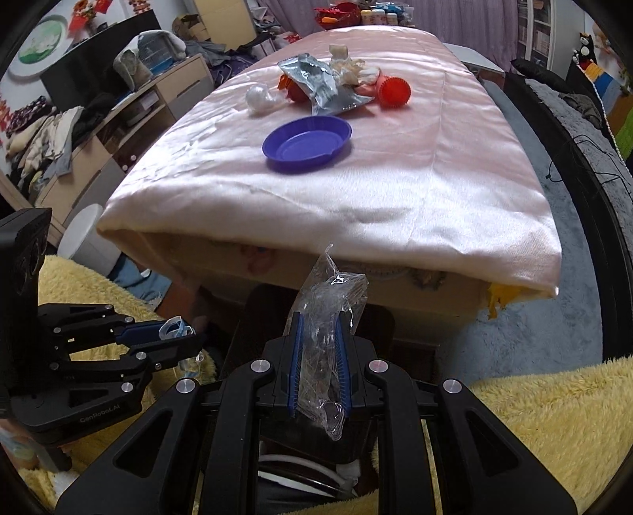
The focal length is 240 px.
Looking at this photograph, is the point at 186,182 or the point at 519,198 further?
the point at 186,182

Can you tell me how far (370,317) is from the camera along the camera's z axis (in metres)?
0.27

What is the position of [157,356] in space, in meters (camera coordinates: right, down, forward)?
(-0.098, 0.059, 0.118)

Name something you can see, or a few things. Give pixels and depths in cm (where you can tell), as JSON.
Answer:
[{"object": "orange ridged cup", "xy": [394, 92], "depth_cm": 20.0}, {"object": "clear plastic bag", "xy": [326, 317]}, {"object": "silver foil wrapper", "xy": [321, 85], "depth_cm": 21.1}, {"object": "white wad", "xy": [259, 97], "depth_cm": 24.5}, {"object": "purple dish", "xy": [307, 145], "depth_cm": 20.0}]

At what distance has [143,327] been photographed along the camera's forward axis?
0.14m

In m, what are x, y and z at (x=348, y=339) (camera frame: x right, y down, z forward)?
(0.013, 0.031, 0.093)

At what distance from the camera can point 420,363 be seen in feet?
1.37

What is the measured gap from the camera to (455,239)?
0.415 feet

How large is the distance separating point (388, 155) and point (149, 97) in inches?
64.14

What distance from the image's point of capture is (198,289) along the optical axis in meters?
0.61

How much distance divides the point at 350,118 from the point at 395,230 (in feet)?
0.48

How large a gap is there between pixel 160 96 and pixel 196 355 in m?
1.67

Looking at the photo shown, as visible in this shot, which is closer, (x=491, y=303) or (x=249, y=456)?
(x=249, y=456)

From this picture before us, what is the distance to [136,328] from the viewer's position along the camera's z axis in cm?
13.2

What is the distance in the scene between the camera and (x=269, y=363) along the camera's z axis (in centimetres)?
7.8

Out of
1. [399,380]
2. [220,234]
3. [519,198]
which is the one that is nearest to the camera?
[399,380]

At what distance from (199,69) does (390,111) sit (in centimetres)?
179.8

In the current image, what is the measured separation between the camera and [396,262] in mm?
141
